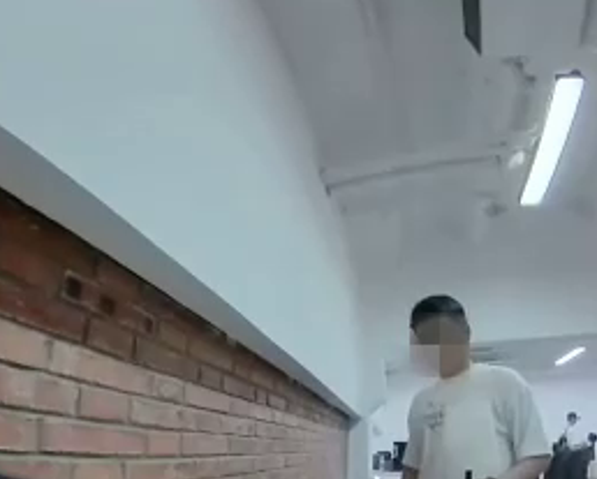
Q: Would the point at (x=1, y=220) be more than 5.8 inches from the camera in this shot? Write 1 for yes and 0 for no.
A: 1
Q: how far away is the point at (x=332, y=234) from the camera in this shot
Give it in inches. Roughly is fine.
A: about 90 inches
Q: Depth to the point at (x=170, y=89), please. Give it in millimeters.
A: about 626 millimeters
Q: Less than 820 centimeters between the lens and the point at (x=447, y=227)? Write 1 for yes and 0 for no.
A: 1
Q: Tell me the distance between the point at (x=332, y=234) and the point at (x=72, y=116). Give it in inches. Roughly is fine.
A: about 78 inches
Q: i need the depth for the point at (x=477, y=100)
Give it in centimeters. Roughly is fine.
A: about 235 centimeters
